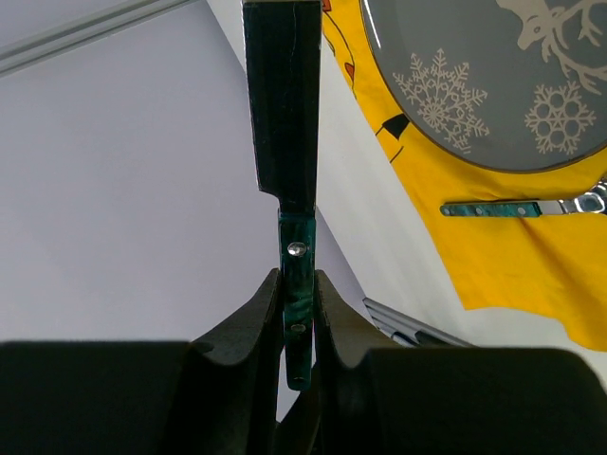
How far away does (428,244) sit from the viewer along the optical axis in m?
0.442

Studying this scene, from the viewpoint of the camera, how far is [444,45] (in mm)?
259

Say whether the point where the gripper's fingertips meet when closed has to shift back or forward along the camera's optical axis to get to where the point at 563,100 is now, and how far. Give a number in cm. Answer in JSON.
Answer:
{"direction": "forward", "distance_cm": 5.4}

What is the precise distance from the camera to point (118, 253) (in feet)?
2.264

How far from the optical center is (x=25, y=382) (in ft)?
0.102

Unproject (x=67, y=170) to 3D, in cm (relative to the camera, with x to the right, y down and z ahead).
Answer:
(-42.9, -10.3, 66.6)

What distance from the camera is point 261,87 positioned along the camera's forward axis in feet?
0.295

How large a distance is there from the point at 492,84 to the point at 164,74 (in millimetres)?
641

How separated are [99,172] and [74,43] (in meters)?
0.233

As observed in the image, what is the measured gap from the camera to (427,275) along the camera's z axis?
488mm

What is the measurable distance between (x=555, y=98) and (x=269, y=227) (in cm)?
60.3

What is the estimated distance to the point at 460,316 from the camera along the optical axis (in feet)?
1.533

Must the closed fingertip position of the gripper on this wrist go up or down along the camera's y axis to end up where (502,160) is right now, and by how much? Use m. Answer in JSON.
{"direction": "up", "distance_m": 0.064}

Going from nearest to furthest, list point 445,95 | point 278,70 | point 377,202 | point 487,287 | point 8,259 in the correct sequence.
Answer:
point 278,70 → point 445,95 → point 487,287 → point 377,202 → point 8,259

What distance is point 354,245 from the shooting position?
0.691 metres

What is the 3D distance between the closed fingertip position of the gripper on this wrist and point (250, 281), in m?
0.624

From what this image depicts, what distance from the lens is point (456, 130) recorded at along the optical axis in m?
0.281

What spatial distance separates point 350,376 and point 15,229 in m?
0.790

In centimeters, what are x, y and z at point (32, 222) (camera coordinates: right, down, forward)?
(-48.3, -0.9, 65.2)

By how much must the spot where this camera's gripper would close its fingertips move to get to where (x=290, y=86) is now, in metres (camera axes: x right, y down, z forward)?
(-0.001, -0.052, -0.060)

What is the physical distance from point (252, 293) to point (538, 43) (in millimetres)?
649

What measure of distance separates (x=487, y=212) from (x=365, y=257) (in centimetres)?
36.8

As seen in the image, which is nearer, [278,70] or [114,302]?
[278,70]

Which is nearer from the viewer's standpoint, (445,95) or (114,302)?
(445,95)

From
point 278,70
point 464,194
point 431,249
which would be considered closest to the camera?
point 278,70

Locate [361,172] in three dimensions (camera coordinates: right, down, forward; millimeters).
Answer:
(76, -74, 497)

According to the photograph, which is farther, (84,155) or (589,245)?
(84,155)
